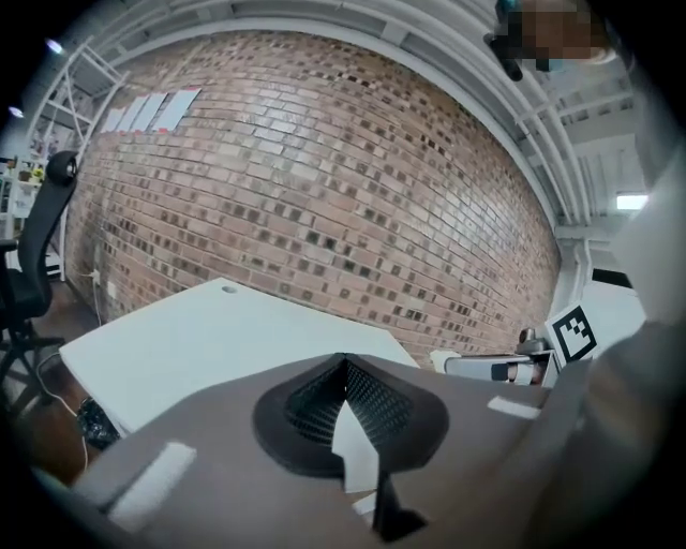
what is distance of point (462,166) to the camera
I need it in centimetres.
approx. 72.6 centimetres

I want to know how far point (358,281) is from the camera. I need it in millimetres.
approx. 712 millimetres

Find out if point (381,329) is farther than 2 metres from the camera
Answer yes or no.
no

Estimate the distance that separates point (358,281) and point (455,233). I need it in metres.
approx. 0.611 metres

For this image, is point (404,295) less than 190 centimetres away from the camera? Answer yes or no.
yes

